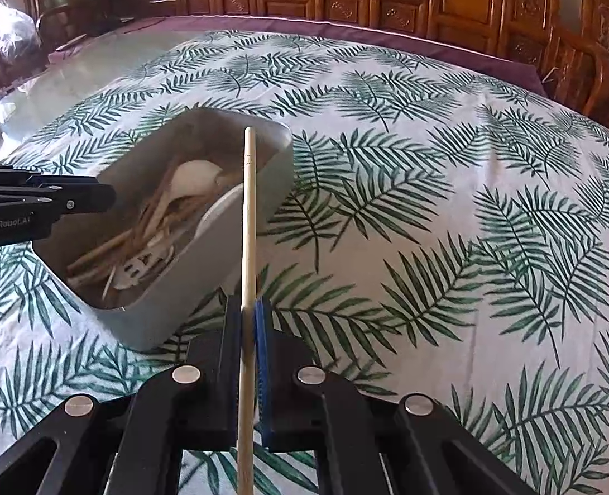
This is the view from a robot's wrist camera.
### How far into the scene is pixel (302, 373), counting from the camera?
83mm.

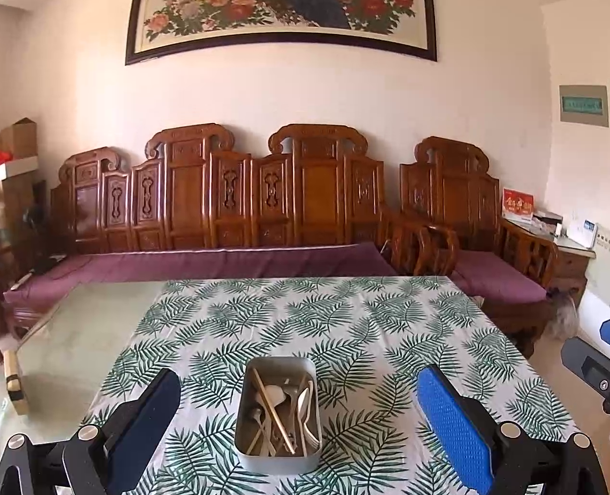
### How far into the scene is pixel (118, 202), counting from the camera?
1457mm.

